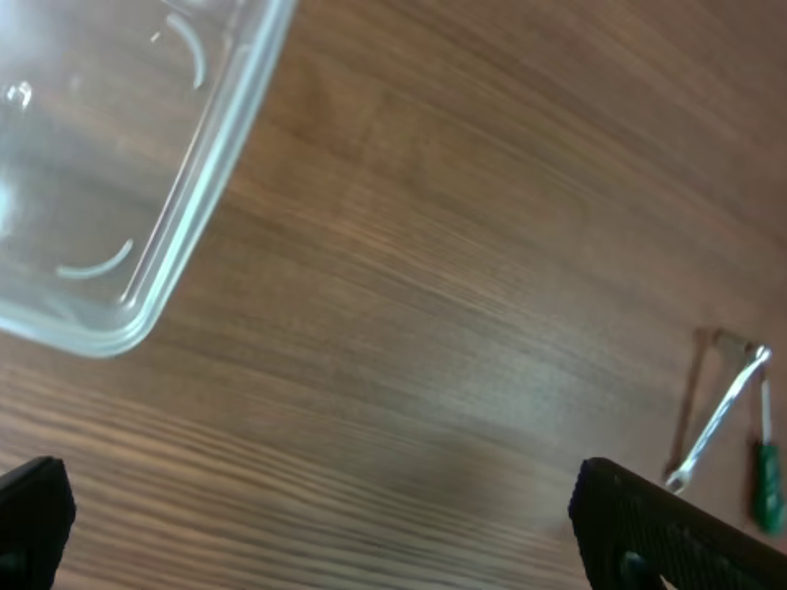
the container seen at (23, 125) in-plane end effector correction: 0.15 meters left, 0.03 meters up
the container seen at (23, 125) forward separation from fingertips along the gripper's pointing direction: 0.20 meters
